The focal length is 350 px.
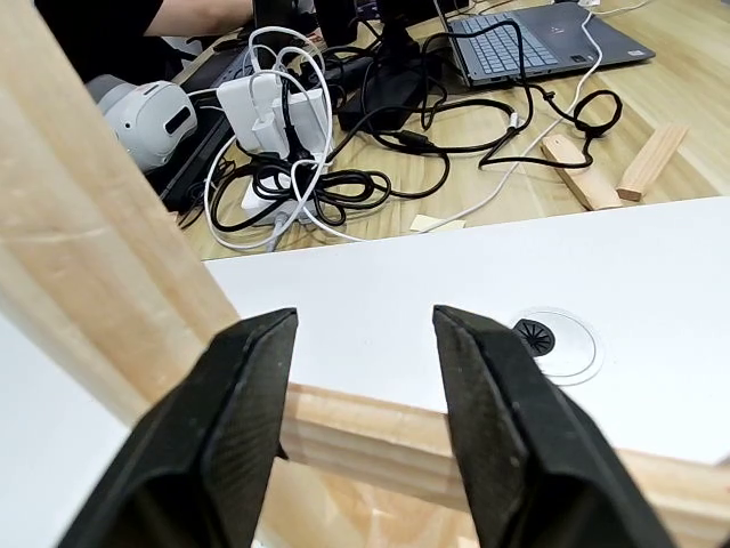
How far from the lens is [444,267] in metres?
0.285

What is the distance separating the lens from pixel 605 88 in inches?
16.87

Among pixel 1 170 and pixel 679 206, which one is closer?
pixel 1 170

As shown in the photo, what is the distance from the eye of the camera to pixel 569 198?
32.0cm

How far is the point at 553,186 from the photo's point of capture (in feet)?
1.100

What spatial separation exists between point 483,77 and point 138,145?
460 millimetres

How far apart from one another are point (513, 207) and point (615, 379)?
18.0 centimetres

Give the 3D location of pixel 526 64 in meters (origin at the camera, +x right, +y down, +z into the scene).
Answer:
(0.229, -0.324, 0.491)

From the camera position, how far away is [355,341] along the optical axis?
0.258 metres

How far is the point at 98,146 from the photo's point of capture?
0.254ft

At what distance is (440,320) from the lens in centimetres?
9.4

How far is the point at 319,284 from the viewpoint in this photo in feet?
0.992

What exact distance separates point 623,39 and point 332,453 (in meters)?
0.689

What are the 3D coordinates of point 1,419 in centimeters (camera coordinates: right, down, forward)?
(-30.0, 10.4, 28.0)

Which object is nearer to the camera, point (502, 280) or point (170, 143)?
point (502, 280)

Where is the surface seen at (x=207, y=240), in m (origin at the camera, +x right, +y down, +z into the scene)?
(-0.179, -0.060, 0.393)

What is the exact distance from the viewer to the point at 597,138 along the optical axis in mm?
369

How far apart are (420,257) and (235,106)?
0.294 meters

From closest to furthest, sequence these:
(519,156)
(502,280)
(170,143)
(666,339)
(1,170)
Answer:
(1,170) < (666,339) < (502,280) < (519,156) < (170,143)

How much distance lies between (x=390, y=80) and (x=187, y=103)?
0.961 feet

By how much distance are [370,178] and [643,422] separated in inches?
11.58

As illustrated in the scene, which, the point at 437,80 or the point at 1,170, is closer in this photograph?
the point at 1,170

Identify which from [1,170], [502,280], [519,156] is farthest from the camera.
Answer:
[519,156]
